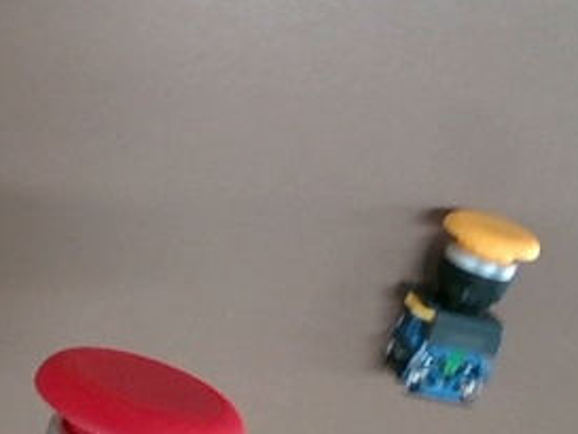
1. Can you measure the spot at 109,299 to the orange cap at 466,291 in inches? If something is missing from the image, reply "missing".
5.7 inches
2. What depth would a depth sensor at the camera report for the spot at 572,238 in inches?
15.0 inches
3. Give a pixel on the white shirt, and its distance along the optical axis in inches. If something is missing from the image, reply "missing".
missing
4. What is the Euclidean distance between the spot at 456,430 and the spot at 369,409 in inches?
1.8 inches
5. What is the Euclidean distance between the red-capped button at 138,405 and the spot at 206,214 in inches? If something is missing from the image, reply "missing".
7.8 inches
